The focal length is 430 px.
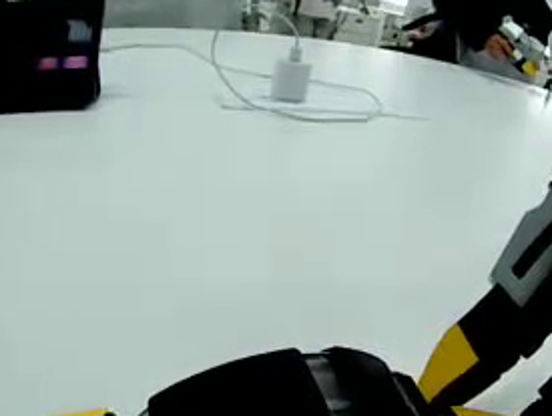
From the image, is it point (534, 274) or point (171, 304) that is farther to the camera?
point (171, 304)

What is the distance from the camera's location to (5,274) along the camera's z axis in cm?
21.0

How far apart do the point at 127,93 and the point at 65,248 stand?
31.6cm

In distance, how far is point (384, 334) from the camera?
8.57 inches

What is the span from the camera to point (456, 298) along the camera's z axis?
0.823ft

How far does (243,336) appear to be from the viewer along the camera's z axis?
0.205 meters

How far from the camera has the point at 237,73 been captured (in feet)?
2.118

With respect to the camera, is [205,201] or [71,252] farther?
[205,201]

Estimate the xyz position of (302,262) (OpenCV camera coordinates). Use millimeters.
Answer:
(16, 34, 263)

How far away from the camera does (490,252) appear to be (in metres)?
0.305

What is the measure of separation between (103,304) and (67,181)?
0.139 metres

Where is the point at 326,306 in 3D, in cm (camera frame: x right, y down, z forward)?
(2.8, 5.5, 23.2)

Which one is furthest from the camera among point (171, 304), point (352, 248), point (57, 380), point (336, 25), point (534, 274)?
point (336, 25)

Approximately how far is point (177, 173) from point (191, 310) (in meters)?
0.152

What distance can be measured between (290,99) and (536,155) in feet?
1.270

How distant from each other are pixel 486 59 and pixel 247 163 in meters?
1.201

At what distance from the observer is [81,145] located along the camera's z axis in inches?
14.13

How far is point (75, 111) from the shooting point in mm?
433

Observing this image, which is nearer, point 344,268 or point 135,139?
point 344,268

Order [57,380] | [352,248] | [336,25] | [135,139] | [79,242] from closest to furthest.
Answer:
[57,380] → [79,242] → [352,248] → [135,139] → [336,25]

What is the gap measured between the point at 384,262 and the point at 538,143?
0.543 meters

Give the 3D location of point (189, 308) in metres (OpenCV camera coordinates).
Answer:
(-0.046, 0.052, 0.216)

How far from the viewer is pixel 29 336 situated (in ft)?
0.585
